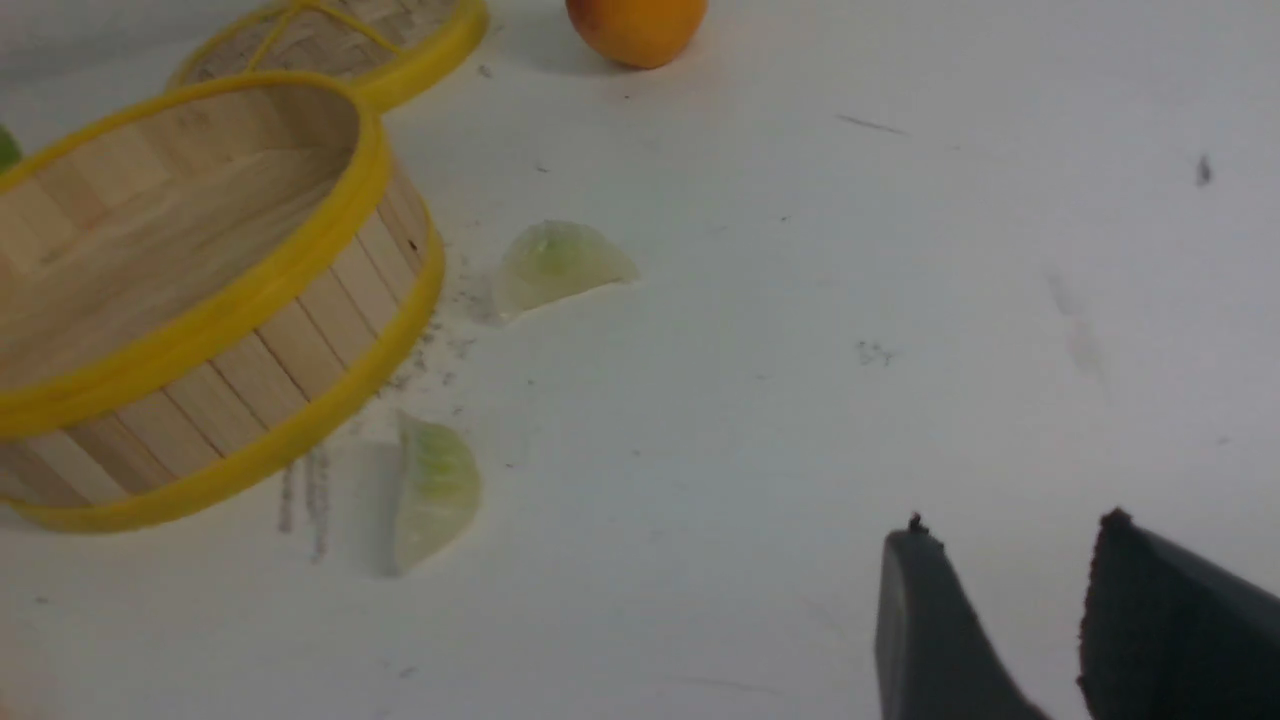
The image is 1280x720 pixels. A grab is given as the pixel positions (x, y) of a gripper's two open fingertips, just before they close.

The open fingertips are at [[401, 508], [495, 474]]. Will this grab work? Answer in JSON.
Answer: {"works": true}

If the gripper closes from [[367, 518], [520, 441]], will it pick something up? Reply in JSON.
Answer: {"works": true}

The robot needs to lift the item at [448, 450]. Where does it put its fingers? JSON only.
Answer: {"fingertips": [[392, 497], [504, 475]]}

